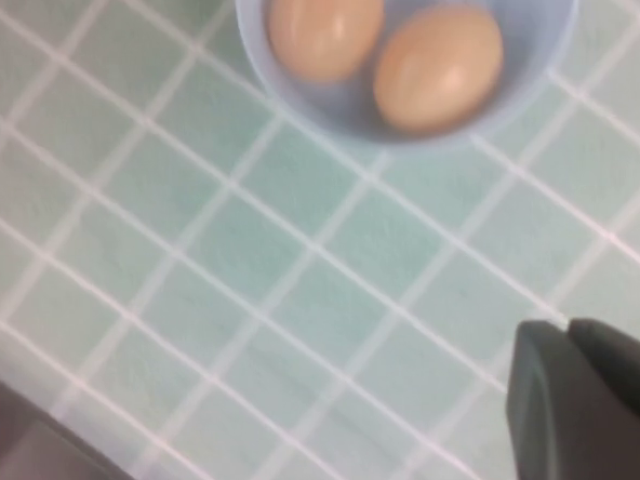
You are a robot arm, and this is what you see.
- Which is nearest the camera out of the spot at pixel (557, 436) and the spot at pixel (597, 111)?
- The spot at pixel (557, 436).
- Find out if the spot at pixel (465, 285) is farther than 13cm from the camera
- yes
- Say the depth of the spot at pixel (65, 172).
- 29.7cm, roughly.
